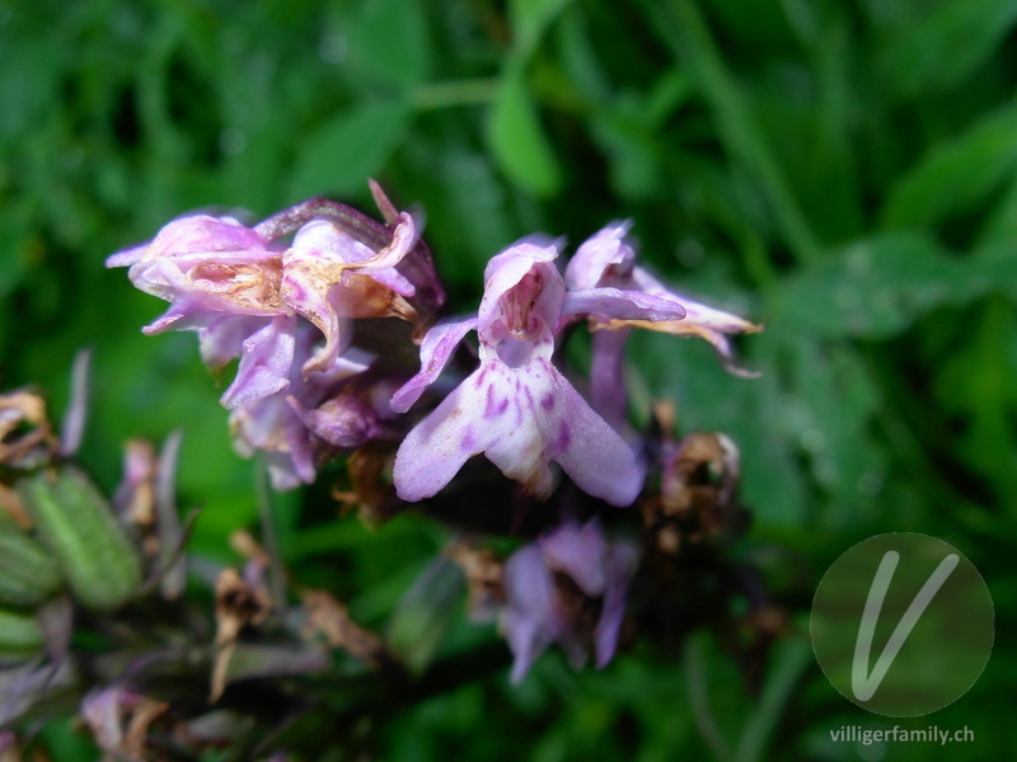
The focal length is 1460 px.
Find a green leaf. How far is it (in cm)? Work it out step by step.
Location: (521, 137)
Opposite edges: (502, 75), (543, 196)
Apparent span = √((543 − 502)² + (196 − 75)²) = 128 px
Actual span ≈ 1.2 cm
Depth = focal length × actual span / apparent span = 1460 × 1.2 / 128 = 13.7 cm
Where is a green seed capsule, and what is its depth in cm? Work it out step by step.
Location: (83, 537)
Opposite edges: (41, 471), (125, 601)
Apparent span = √((125 − 41)² + (601 − 471)²) = 155 px
Actual span ≈ 1.0 cm
Depth = focal length × actual span / apparent span = 1460 × 1.0 / 155 = 9.4 cm
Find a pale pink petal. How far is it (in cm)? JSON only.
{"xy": [589, 446], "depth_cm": 8.0}
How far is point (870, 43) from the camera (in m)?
0.159
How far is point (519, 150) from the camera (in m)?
0.140
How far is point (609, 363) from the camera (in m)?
0.093
